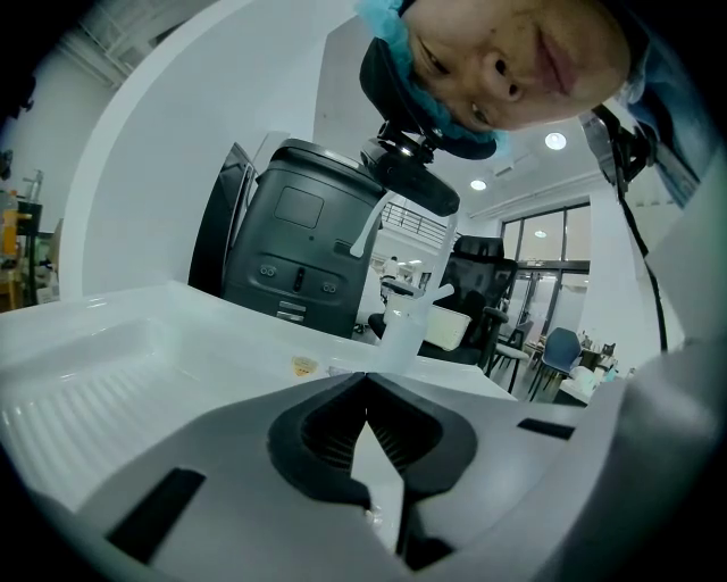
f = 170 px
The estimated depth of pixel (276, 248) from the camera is 549 millimetres.
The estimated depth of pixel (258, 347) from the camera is 220 millimetres.
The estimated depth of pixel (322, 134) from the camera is 4240 millimetres.
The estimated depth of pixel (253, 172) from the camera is 712 millimetres.
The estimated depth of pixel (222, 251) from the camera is 695 millimetres.
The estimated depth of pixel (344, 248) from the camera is 630 millimetres.
